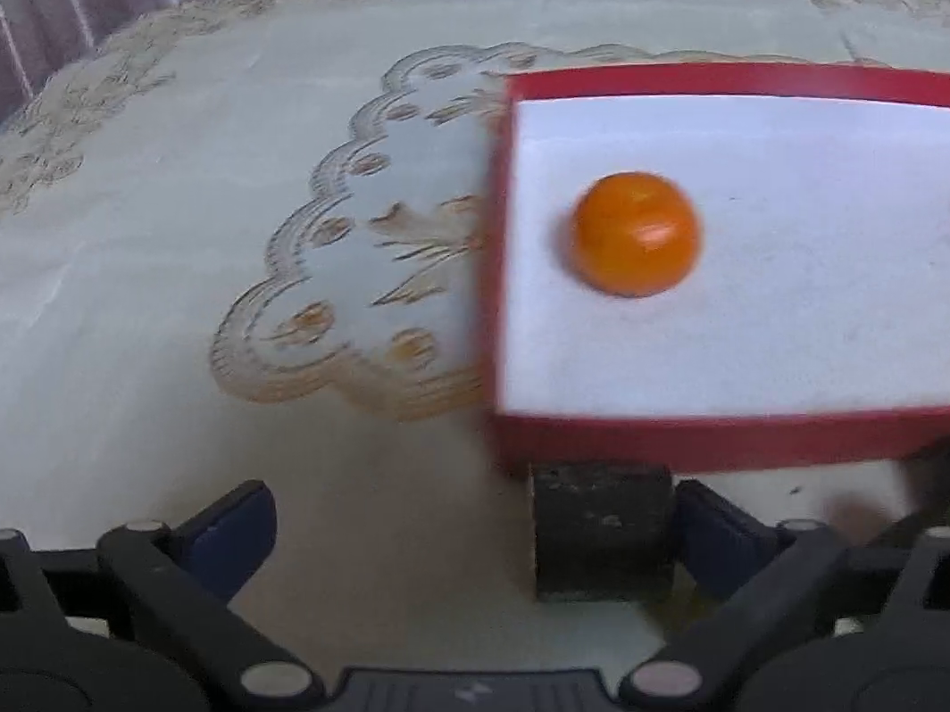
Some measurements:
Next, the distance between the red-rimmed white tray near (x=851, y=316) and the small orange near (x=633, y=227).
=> 85 mm
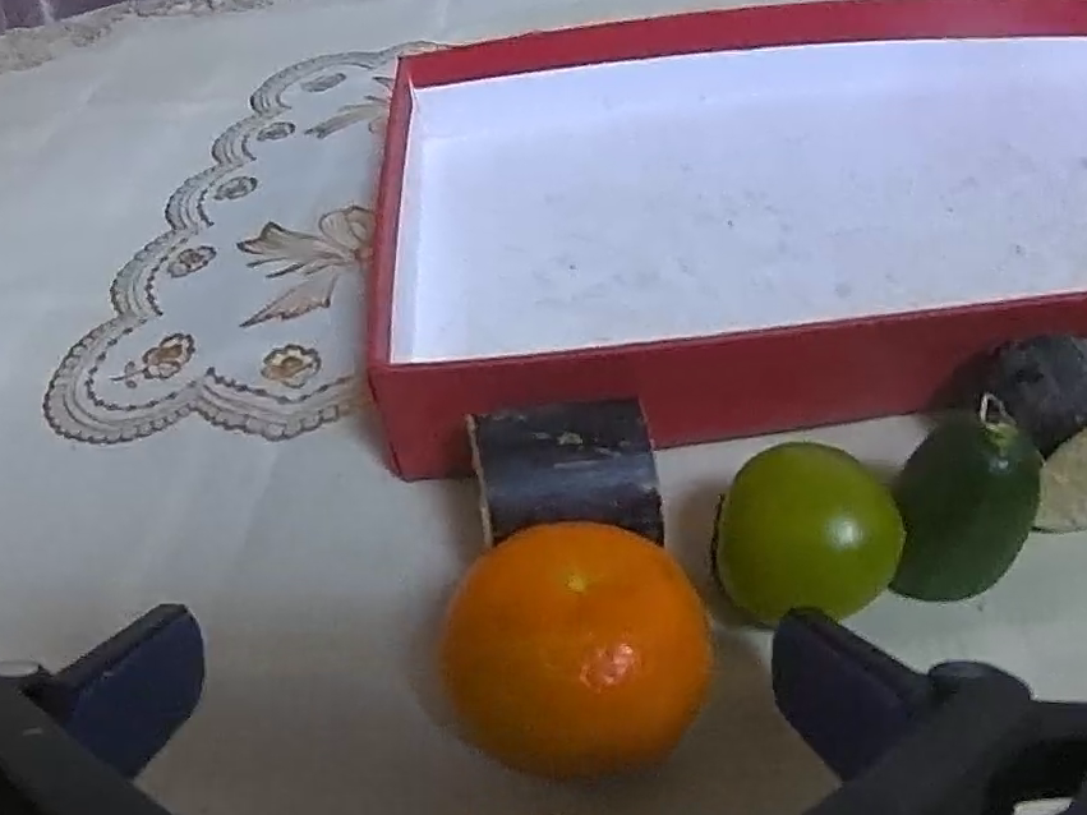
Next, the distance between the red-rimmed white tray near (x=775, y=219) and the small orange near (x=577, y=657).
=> 180 mm
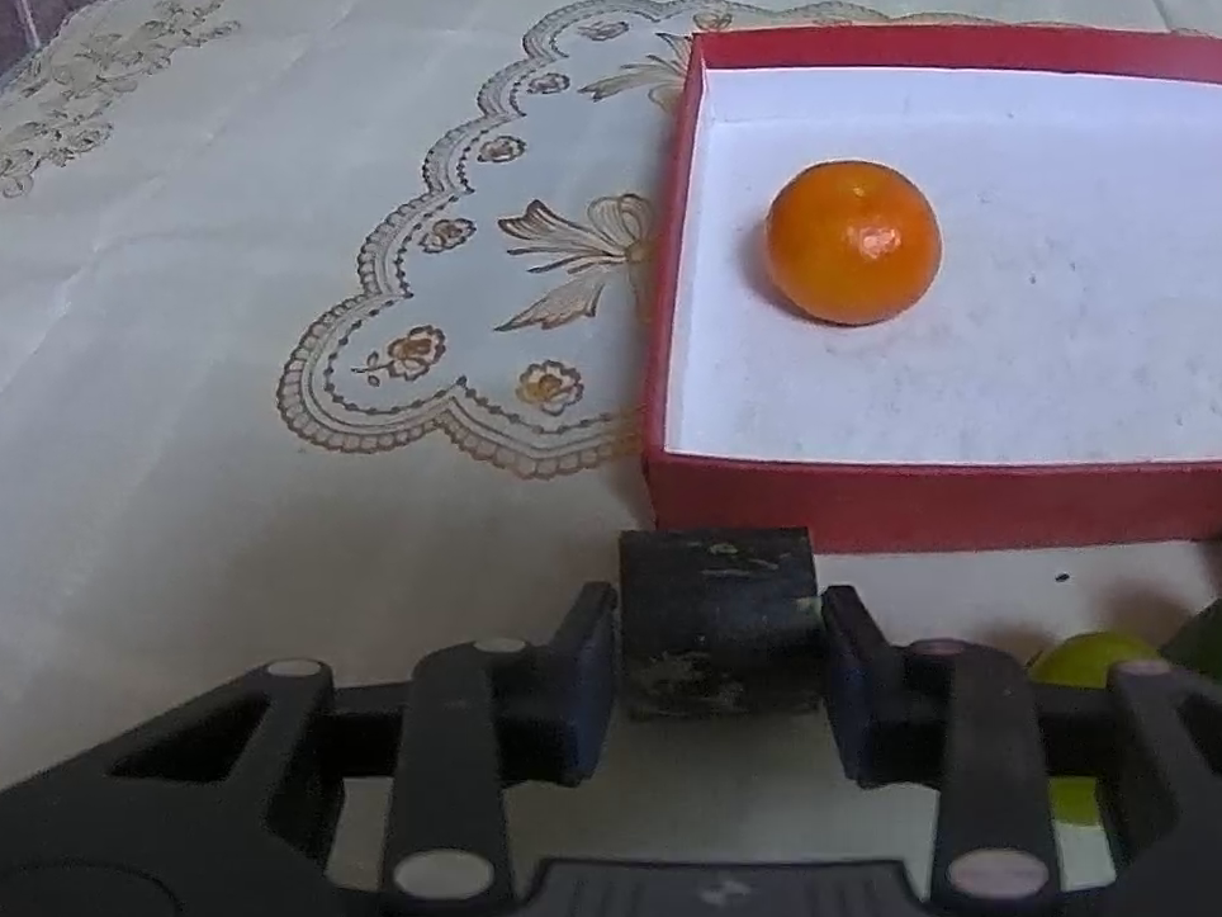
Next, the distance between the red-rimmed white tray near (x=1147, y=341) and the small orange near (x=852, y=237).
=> 86 mm
